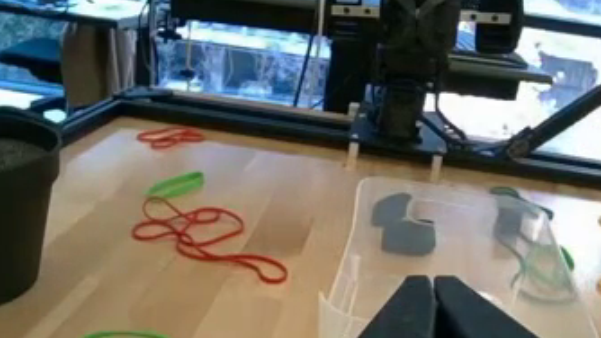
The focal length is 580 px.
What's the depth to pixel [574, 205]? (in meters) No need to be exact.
About 0.66 meters from the camera.
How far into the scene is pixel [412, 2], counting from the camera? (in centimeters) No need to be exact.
Estimated at 54 centimeters.
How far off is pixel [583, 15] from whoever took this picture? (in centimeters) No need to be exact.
335 centimeters from the camera.
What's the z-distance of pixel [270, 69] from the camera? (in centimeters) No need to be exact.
Depth: 307 centimeters.
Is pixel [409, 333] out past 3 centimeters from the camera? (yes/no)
Yes
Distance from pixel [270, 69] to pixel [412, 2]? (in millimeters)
About 2565 millimeters.
